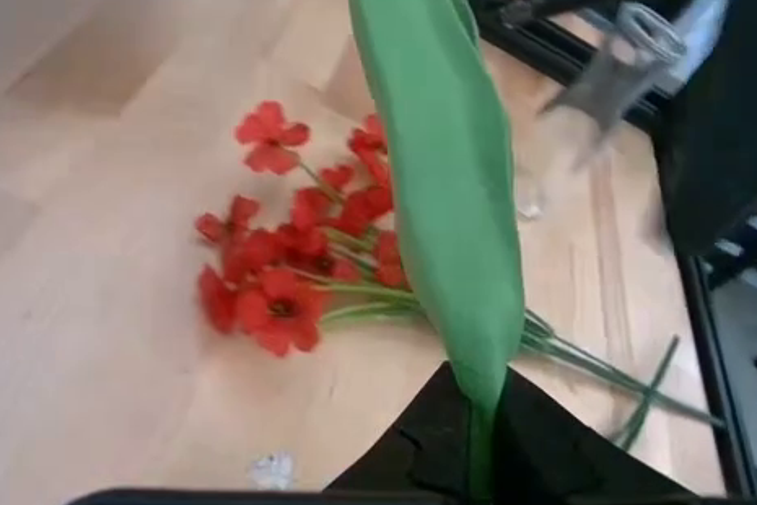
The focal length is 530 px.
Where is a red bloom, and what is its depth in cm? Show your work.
Position in the image: (264, 131)
Opposite edges: (249, 167), (285, 123)
Size in pixels = sqrt((285 - 249)^2 + (167 - 123)^2) = 57 px
Real size ≈ 3.0 cm
Depth = focal length * real size / size in pixels = 530 * 3.0 / 57 = 27.9 cm
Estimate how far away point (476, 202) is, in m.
0.09
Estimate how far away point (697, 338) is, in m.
0.42
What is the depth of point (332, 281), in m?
0.26
